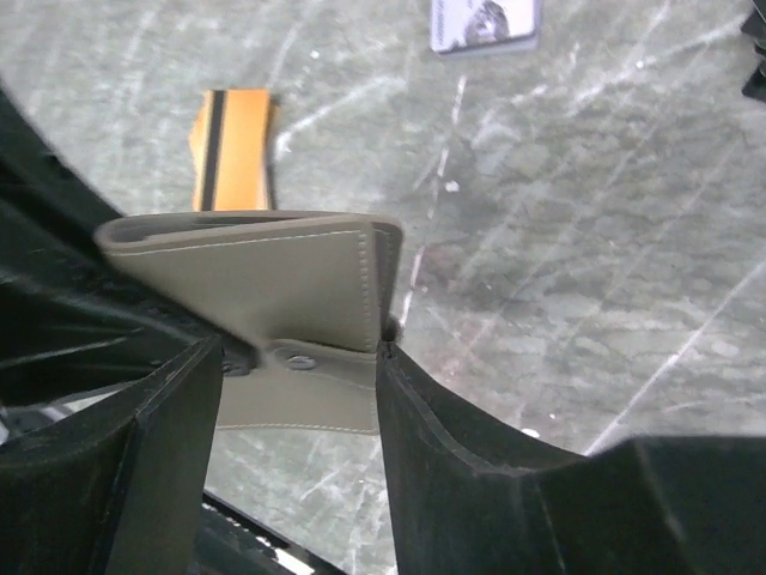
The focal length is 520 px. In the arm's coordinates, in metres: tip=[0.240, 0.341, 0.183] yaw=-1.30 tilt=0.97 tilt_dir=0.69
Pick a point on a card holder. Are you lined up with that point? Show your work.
Card holder: at (283, 274)
Where the gripper would land if it went straight down: (320, 344)
Error right in the image ~ 0.000 m
Error up in the image ~ 0.022 m
Image right, in the arm's axes = (cos(yaw), sin(yaw)) = (cos(-1.30), sin(-1.30)) = (0.267, -0.964)
Image up, in the arm's axes = (-sin(yaw), cos(yaw)) = (0.964, 0.267)
Move = error right * image right + error up * image up = 0.000 * (0.267, -0.964) + 0.022 * (0.964, 0.267) = (0.021, 0.006) m
Goal = tip + move = (0.240, 0.341) + (0.021, 0.006) = (0.261, 0.347) m
Length of the move = sqrt(0.021**2 + 0.006**2) = 0.022 m
Lined up (within 0.02 m)? 0.022 >= 0.02, so no
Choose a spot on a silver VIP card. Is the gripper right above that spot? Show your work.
Silver VIP card: at (476, 26)
Where the gripper would land if it went straight down: (320, 344)
Error right in the image ~ 0.009 m
Error up in the image ~ 0.157 m
Image right, in the arm's axes = (cos(yaw), sin(yaw)) = (cos(-1.30), sin(-1.30)) = (0.267, -0.964)
Image up, in the arm's axes = (-sin(yaw), cos(yaw)) = (0.964, 0.267)
Move = error right * image right + error up * image up = 0.009 * (0.267, -0.964) + 0.157 * (0.964, 0.267) = (0.154, 0.033) m
Goal = tip + move = (0.240, 0.341) + (0.154, 0.033) = (0.394, 0.374) m
Length of the move = sqrt(0.154**2 + 0.033**2) = 0.157 m
Lined up (within 0.02 m)? 0.157 >= 0.02, so no
